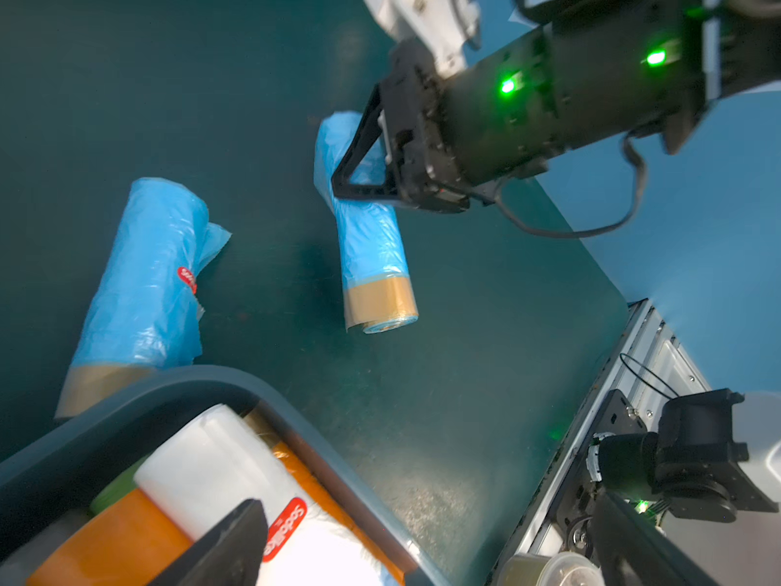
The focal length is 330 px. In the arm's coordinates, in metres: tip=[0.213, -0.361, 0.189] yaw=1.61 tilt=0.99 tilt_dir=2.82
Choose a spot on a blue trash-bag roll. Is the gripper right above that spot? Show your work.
Blue trash-bag roll: pixel (140, 336)
Where the gripper would land: (330, 488)
Error right in the picture ≈ -0.111 m
Error up in the picture ≈ 0.073 m
Picture right, in the arm's axes = (cos(yaw), sin(yaw)) = (cos(1.61), sin(1.61)) = (-0.039, 0.999)
Picture up, in the arm's axes = (-sin(yaw), cos(yaw)) = (-0.999, -0.039)
Move = error right · picture right + error up · picture up = -0.111 · (-0.039, 0.999) + 0.073 · (-0.999, -0.039) = (-0.069, -0.114) m
Target = tip + move = (0.213, -0.361) + (-0.069, -0.114) = (0.144, -0.475) m
Length of the move = √((-0.069)² + (-0.114)²) = 0.133 m
Lined up (within 0.02 m)? 0.133 ≥ 0.02, so no
